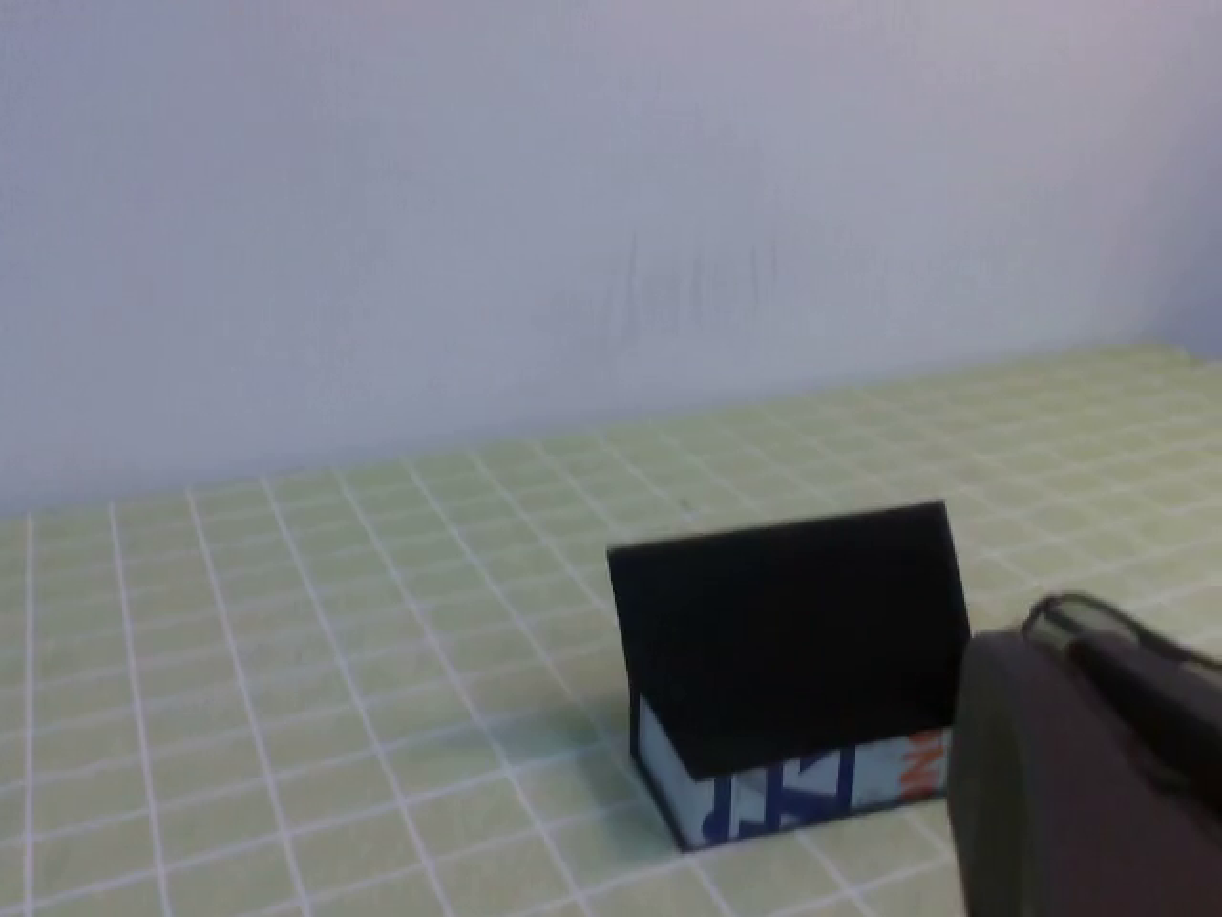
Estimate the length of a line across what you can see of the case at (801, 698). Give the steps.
Physical size: about 13.0 cm
Edge pixels: (776, 523), (819, 822)
Apparent size = sqrt((819 - 776)^2 + (822 - 523)^2) = 302 px
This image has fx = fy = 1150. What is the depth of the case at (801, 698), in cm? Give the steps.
Distance from the camera = focal length * physical size / apparent size = 1150 * 13.0 / 302 = 49.5 cm
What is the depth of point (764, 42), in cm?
82.3
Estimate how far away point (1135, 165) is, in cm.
100.1
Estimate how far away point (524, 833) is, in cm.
48.1
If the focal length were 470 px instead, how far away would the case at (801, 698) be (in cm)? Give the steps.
Distance from the camera = focal length * physical size / apparent size = 470 * 13.0 / 302 = 20.2 cm
